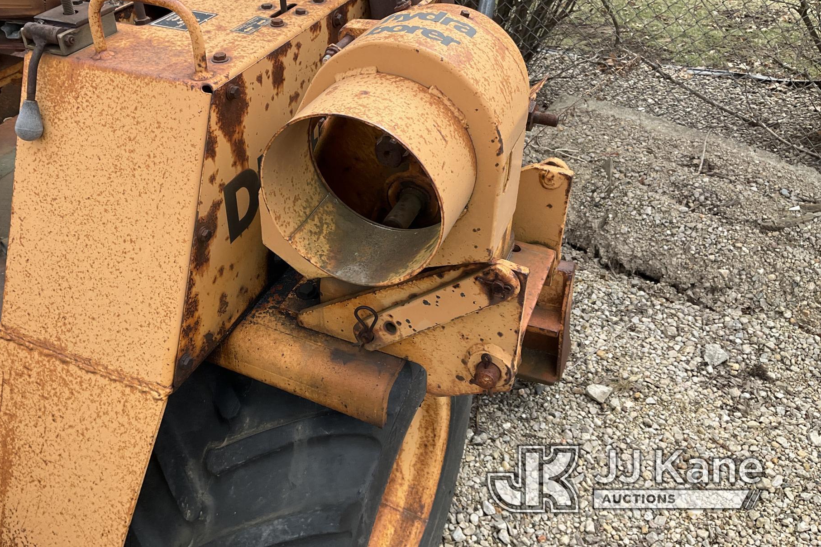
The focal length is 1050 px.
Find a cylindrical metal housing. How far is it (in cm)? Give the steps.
Position in the image: (440, 141)
Edge pixels: (298, 269), (505, 33)
Apparent span = √((505 − 298)² + (269 − 33)²) = 314 px
Actual span ≈ 39.0 cm
Depth = focal length × actual span ÷ apparent span = 1050 × 39.0 ÷ 314 = 130.4 cm
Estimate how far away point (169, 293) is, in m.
1.348
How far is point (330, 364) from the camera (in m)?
1.428
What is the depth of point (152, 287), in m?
1.355
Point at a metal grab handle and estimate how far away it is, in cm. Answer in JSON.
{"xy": [151, 1], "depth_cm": 127.3}
